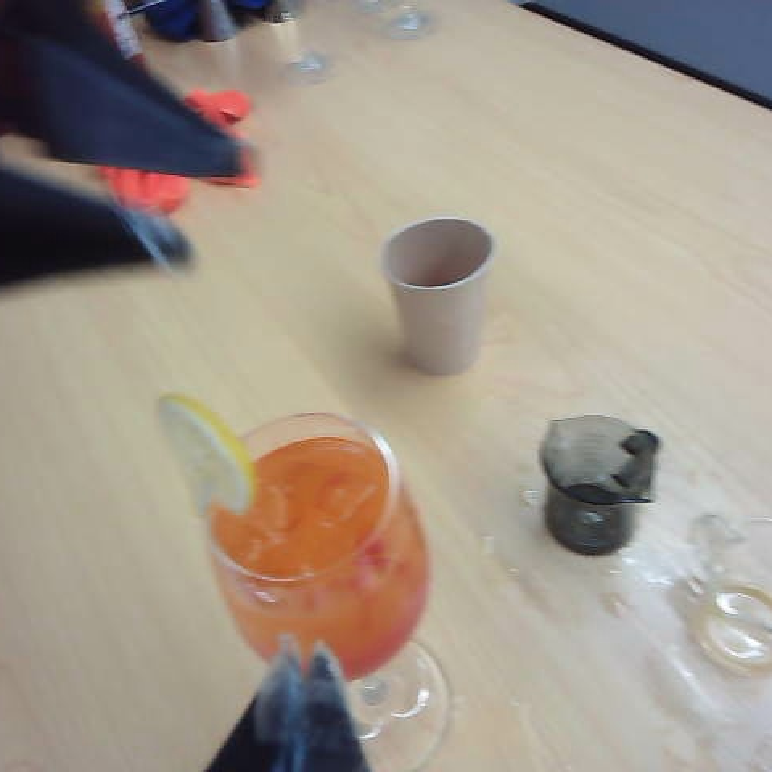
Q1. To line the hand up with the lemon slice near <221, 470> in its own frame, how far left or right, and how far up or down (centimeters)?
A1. left: 4.4 and down: 6.8

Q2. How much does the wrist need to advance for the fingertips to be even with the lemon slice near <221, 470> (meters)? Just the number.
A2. 0.127

